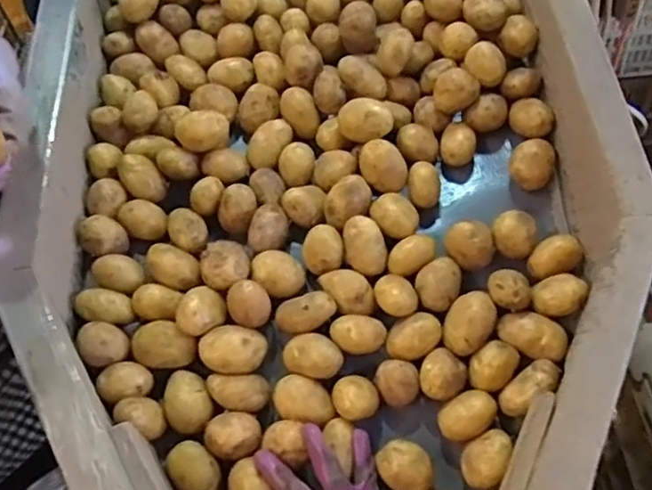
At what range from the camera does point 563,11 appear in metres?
0.64

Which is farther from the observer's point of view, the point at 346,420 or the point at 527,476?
the point at 346,420

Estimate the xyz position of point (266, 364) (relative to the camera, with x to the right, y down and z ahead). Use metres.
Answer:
(-0.060, 0.121, 0.623)

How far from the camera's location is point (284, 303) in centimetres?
59.5

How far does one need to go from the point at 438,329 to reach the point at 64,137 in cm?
42.9

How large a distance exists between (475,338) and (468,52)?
0.32m

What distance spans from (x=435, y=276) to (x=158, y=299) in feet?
0.89

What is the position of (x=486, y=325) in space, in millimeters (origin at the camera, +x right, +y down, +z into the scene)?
(151, 76, 576)

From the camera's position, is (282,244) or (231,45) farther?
(231,45)

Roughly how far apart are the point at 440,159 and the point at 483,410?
0.28 m

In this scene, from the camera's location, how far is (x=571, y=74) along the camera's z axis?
62.1cm

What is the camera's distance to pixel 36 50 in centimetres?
66.8

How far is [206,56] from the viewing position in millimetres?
769

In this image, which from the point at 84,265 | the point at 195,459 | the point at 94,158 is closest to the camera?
the point at 195,459

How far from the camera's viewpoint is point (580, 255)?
0.59m

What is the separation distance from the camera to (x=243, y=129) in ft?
2.39

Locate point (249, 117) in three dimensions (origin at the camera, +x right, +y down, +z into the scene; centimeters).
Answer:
(-8.9, -14.8, 71.9)

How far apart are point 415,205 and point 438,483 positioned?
27.6 centimetres

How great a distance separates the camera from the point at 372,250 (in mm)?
614

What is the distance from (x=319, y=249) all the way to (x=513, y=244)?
19.2 centimetres

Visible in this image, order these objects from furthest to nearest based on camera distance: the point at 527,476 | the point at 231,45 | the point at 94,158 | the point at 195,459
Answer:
the point at 231,45 > the point at 94,158 > the point at 195,459 > the point at 527,476

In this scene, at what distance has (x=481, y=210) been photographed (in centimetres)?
67.3

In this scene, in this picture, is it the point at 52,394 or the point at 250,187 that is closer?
the point at 52,394
